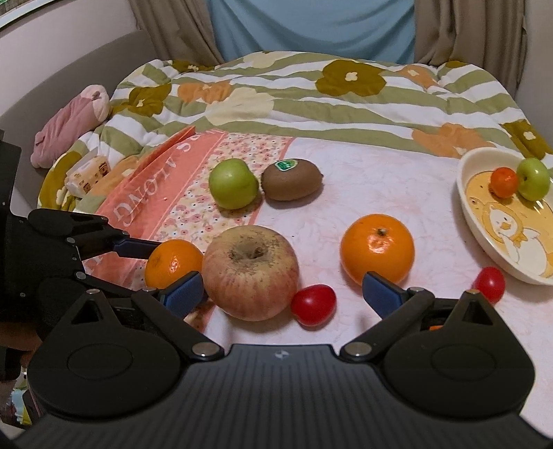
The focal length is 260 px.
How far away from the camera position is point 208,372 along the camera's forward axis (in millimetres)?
47

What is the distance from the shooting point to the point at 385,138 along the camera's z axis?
0.591 metres

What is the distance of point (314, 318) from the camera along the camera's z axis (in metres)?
0.178

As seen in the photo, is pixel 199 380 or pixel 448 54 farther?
pixel 448 54

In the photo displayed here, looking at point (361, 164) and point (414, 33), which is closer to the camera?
point (361, 164)

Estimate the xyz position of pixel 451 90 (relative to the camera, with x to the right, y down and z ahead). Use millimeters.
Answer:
(712, -539, 775)

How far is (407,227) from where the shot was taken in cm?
23.2

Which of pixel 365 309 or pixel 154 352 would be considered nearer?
pixel 154 352

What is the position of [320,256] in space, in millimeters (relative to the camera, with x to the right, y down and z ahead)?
(39, 28, 229)

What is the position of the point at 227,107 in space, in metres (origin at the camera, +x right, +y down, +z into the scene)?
(-0.165, -0.388, 0.795)

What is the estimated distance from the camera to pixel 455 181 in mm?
256

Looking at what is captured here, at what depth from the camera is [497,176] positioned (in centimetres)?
21.4

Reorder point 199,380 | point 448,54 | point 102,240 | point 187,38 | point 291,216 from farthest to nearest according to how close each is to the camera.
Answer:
point 187,38, point 448,54, point 291,216, point 102,240, point 199,380

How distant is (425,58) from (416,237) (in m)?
1.200

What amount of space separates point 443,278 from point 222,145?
32.7 centimetres

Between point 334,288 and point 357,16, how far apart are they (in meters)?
1.421

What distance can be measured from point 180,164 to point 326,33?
4.183 feet

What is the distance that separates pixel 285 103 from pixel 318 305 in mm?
715

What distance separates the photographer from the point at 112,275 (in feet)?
0.767

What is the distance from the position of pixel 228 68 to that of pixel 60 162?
900 mm

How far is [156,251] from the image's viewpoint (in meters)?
0.204

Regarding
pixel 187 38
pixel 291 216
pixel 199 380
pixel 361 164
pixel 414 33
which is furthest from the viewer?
pixel 187 38

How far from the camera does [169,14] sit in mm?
1004
